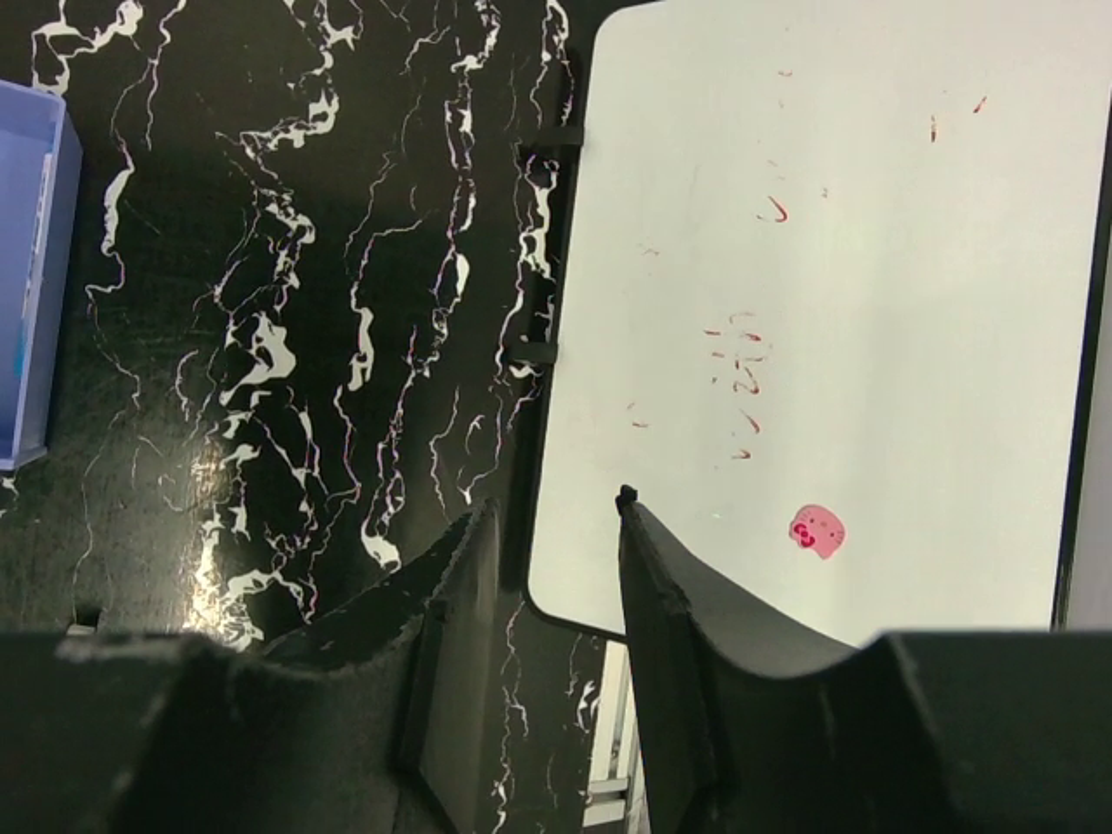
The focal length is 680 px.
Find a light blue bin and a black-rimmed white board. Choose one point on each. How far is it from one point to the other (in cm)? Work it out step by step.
Light blue bin: pixel (25, 360), depth ≈ 30.4 cm
Black-rimmed white board: pixel (836, 221), depth ≈ 38.2 cm
Offset in the image plane ≈ 40.7 cm
Depth offset = 38.2 − 30.4 = 7.8 cm
Distance = √(offset in the image plane² + depth offset²) = √(40.7² + 7.8²) = 41.4 cm
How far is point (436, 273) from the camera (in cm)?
44.9
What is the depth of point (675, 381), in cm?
42.0
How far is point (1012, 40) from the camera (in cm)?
34.6
